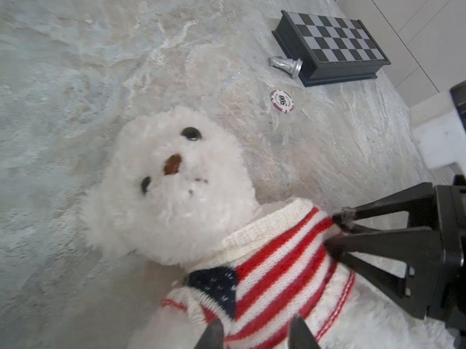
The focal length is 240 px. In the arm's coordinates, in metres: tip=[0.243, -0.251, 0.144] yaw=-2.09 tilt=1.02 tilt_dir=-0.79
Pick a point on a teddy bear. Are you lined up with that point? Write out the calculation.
Teddy bear: pixel (171, 206)
Spot straight below the gripper: (188, 332)
Gap right in the image ≈ -0.036 m
Gap up in the image ≈ 0.068 m
Image right, in the arm's axes = (cos(yaw), sin(yaw)) = (cos(-2.09), sin(-2.09)) = (-0.496, -0.868)
Image up, in the arm's axes = (-sin(yaw), cos(yaw)) = (0.868, -0.496)
Move = gap right · image right + gap up · image up = -0.036 · (-0.496, -0.868) + 0.068 · (0.868, -0.496) = (0.077, -0.002) m
Target = tip + move = (0.243, -0.251) + (0.077, -0.002) = (0.320, -0.253) m
Distance to move = √(0.077² + (-0.002)²) = 0.077 m
Lined up (within 0.02 m)? 0.077 ≥ 0.02, so no
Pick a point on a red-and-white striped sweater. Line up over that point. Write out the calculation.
Red-and-white striped sweater: pixel (270, 275)
Spot straight below the gripper: (188, 332)
Gap right in the image ≈ 0.038 m
Gap up in the image ≈ 0.032 m
Image right, in the arm's axes = (cos(yaw), sin(yaw)) = (cos(-2.09), sin(-2.09)) = (-0.496, -0.868)
Image up, in the arm's axes = (-sin(yaw), cos(yaw)) = (0.868, -0.496)
Move = gap right · image right + gap up · image up = 0.038 · (-0.496, -0.868) + 0.032 · (0.868, -0.496) = (0.009, -0.049) m
Target = tip + move = (0.243, -0.251) + (0.009, -0.049) = (0.252, -0.300) m
Distance to move = √(0.009² + (-0.049)²) = 0.050 m
Lined up already (within 0.02 m)? 0.050 ≥ 0.02, so no
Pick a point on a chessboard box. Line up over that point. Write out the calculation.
Chessboard box: pixel (332, 72)
Spot straight below the gripper: (188, 332)
Gap right in the image ≈ 0.203 m
Gap up in the image ≈ 0.388 m
Image right, in the arm's axes = (cos(yaw), sin(yaw)) = (cos(-2.09), sin(-2.09)) = (-0.496, -0.868)
Image up, in the arm's axes = (-sin(yaw), cos(yaw)) = (0.868, -0.496)
Move = gap right · image right + gap up · image up = 0.203 · (-0.496, -0.868) + 0.388 · (0.868, -0.496) = (0.236, -0.369) m
Target = tip + move = (0.243, -0.251) + (0.236, -0.369) = (0.479, -0.620) m
Distance to move = √(0.236² + (-0.369)²) = 0.438 m
Lined up already (within 0.02 m)? 0.438 ≥ 0.02, so no
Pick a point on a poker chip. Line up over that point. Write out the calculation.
Poker chip: pixel (282, 102)
Spot straight below the gripper: (188, 332)
Gap right in the image ≈ 0.105 m
Gap up in the image ≈ 0.295 m
Image right, in the arm's axes = (cos(yaw), sin(yaw)) = (cos(-2.09), sin(-2.09)) = (-0.496, -0.868)
Image up, in the arm's axes = (-sin(yaw), cos(yaw)) = (0.868, -0.496)
Move = gap right · image right + gap up · image up = 0.105 · (-0.496, -0.868) + 0.295 · (0.868, -0.496) = (0.204, -0.237) m
Target = tip + move = (0.243, -0.251) + (0.204, -0.237) = (0.447, -0.488) m
Distance to move = √(0.204² + (-0.237)²) = 0.313 m
Lined up already (within 0.02 m)? 0.313 ≥ 0.02, so no
